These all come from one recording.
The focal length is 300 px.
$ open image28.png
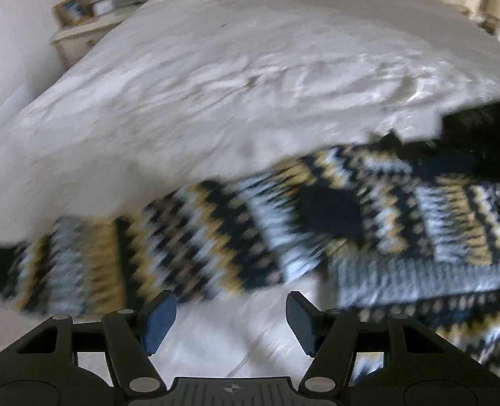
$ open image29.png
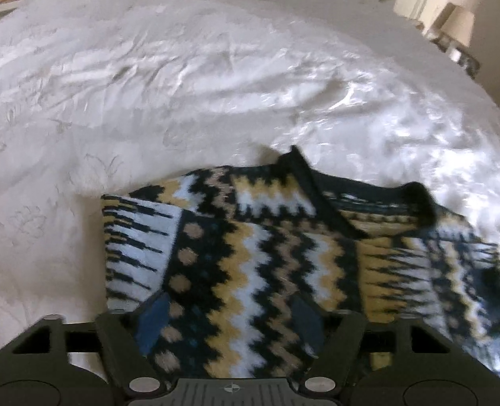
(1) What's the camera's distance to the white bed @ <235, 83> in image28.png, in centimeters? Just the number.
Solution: 49.6
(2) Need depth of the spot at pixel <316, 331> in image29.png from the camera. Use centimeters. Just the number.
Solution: 10.2
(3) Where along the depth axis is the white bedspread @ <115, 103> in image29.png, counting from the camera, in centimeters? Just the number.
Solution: 30.1
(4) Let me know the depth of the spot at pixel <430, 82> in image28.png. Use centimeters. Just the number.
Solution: 54.5
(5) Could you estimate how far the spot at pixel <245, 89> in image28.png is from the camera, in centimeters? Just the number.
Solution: 48.1
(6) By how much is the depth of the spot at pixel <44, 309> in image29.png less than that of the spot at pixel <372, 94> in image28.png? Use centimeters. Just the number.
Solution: 33.8
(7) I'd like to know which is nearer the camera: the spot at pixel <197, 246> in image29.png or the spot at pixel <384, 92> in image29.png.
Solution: spot at pixel <197, 246> in image29.png
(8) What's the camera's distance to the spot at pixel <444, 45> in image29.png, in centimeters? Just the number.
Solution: 141.3
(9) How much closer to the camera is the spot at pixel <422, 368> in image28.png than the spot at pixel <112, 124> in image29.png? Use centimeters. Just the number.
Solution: 21.9
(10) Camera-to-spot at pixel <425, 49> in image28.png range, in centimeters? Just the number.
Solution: 70.6
